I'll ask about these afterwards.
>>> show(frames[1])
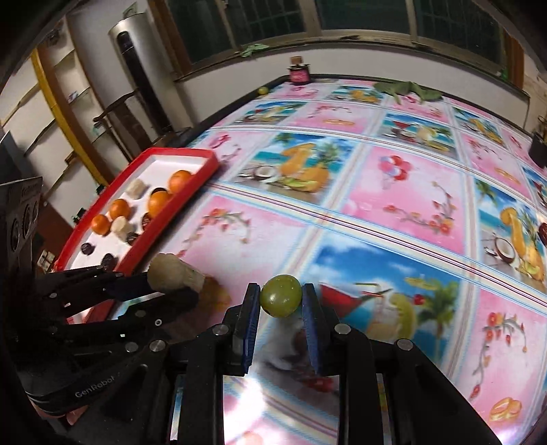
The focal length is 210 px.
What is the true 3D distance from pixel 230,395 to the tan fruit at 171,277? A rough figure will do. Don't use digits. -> Nine centimetres
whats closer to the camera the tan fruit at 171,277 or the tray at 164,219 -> The tan fruit
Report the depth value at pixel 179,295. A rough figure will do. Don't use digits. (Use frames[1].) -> Thirteen centimetres
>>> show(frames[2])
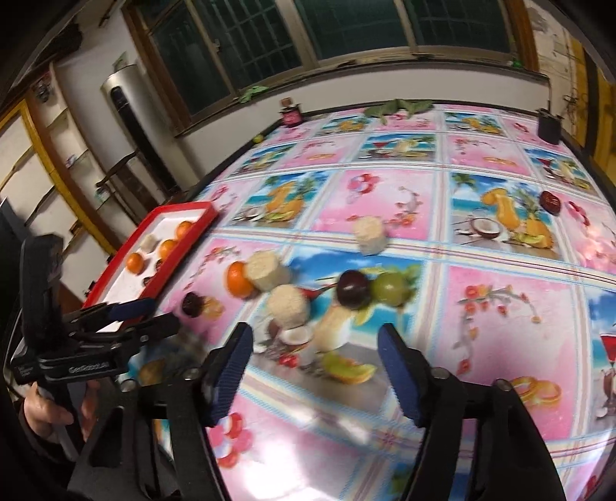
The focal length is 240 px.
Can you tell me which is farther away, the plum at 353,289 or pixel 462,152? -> Pixel 462,152
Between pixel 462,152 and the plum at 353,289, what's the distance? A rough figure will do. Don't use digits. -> Twenty-nine centimetres
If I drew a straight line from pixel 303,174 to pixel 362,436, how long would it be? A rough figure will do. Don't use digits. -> Thirty-five centimetres
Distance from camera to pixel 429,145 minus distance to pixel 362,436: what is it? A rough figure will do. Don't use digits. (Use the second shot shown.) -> Twenty centimetres
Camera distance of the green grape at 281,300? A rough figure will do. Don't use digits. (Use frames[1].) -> Eleven centimetres
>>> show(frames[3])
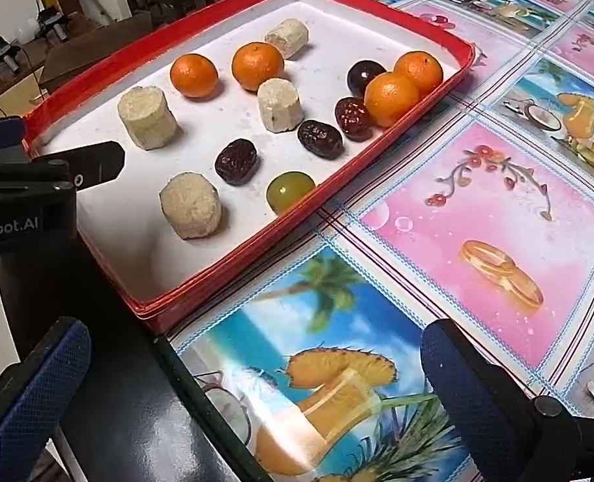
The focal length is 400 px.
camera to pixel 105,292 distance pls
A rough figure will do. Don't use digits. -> Nineteen centimetres
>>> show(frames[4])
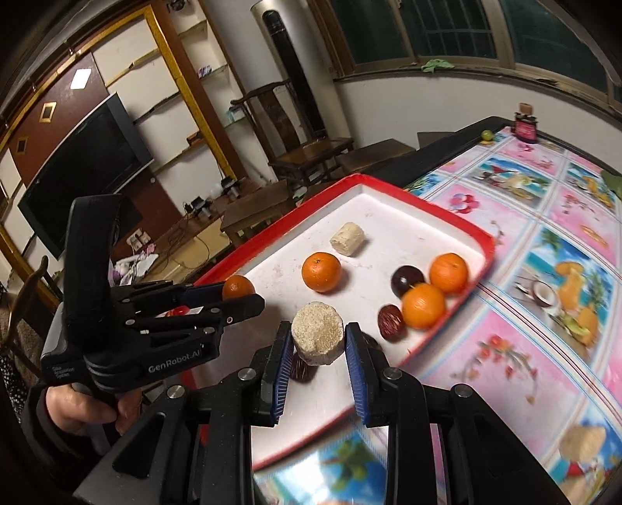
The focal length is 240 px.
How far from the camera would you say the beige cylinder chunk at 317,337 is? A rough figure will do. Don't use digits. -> Eleven centimetres
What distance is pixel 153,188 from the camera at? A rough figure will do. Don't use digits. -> One hundred fifty-one centimetres
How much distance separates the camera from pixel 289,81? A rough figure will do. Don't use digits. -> One hundred thirty-one centimetres
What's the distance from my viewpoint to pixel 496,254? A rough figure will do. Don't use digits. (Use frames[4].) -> Twenty centimetres
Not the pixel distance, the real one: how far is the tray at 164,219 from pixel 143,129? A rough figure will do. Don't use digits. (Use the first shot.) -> One hundred sixty-six centimetres
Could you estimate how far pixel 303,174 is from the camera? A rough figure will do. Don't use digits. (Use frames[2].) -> Thirty-five centimetres
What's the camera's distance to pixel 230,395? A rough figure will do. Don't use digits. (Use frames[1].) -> Eleven centimetres
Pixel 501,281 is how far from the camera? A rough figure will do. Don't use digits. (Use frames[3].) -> Nineteen centimetres
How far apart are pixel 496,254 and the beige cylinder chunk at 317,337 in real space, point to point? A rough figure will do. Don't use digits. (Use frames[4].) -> Twenty-one centimetres
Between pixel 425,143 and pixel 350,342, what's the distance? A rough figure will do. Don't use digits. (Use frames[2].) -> Thirty-four centimetres
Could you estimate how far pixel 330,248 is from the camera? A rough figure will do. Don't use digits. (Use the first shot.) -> Seventeen centimetres
